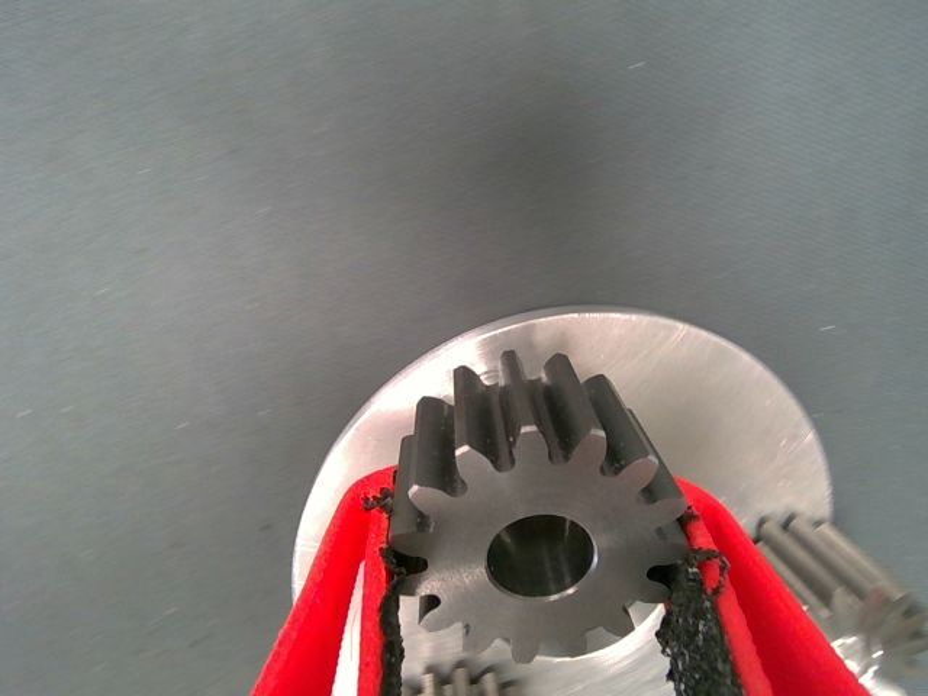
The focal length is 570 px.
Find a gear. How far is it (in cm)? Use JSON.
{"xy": [540, 503], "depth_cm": 7.6}
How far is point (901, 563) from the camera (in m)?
0.162
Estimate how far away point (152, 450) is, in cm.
12.7
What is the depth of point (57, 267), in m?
0.113
